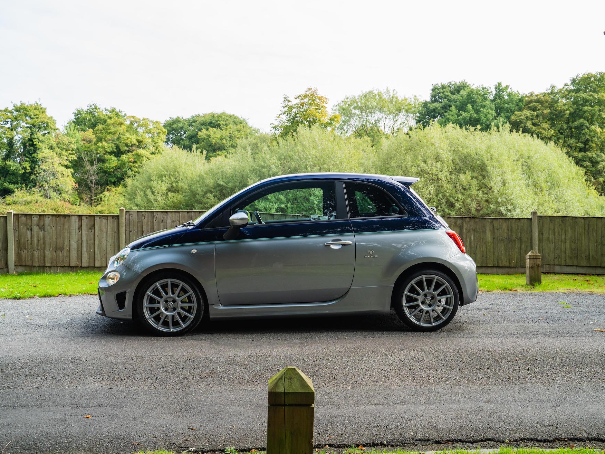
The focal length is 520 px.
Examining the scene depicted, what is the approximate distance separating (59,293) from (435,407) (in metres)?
8.29

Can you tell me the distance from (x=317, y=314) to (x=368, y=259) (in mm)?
929

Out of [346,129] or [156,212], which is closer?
[156,212]

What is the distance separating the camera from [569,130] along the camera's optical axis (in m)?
42.0

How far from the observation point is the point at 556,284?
38.7ft

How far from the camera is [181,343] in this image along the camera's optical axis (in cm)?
599

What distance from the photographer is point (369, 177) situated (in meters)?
6.64

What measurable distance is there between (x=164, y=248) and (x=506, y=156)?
59.3 ft

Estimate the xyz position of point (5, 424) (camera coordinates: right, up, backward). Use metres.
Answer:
(-2.12, -1.41, -3.71)

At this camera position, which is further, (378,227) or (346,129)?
(346,129)

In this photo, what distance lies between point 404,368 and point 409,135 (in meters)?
20.5

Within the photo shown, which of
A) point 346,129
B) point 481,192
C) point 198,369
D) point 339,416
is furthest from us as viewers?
point 346,129

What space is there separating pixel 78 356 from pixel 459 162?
18956 mm

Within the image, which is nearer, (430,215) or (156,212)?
(430,215)

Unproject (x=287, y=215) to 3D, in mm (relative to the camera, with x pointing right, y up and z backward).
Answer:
(-184, 142, -6510)

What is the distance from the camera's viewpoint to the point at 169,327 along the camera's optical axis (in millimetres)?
6338

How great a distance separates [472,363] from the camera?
517cm

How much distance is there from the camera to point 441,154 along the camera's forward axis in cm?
2175

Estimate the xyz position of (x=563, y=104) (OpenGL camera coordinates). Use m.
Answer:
(21.16, 9.95, -41.55)

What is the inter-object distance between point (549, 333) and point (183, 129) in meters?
74.8

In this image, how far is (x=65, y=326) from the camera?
7.05m

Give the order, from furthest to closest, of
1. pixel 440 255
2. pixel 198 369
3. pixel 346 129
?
pixel 346 129
pixel 440 255
pixel 198 369

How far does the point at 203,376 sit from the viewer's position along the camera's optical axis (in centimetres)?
478
